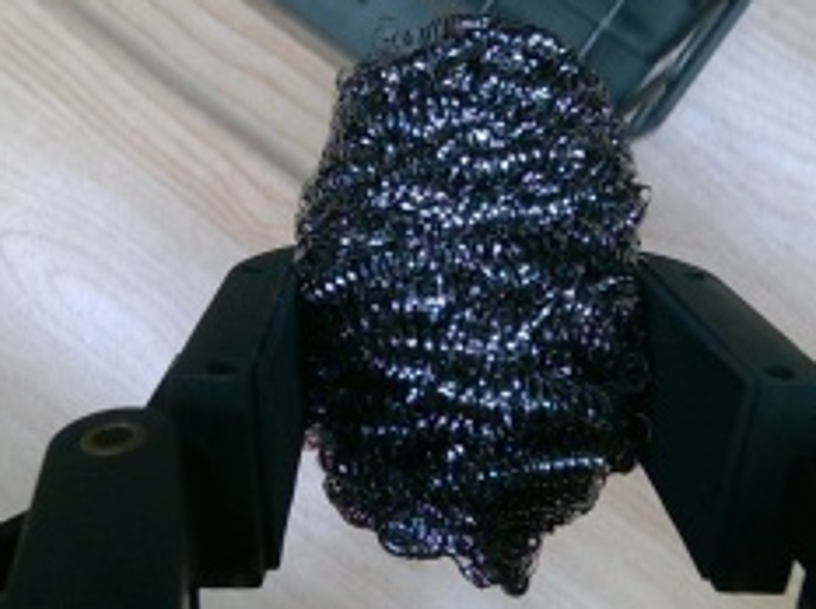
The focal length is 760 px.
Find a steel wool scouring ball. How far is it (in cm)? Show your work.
Position in the image: (471, 204)
Opposite edges: (304, 310), (640, 302)
Apparent span = sqrt((640 - 304)**2 + (310 - 302)**2) = 336 px
Actual span ~ 3.8 cm
Distance = focal length * actual span / apparent span = 760 * 3.8 / 336 = 8.6 cm
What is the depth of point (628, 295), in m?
0.08
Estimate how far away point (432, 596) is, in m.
0.24
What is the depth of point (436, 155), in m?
0.08
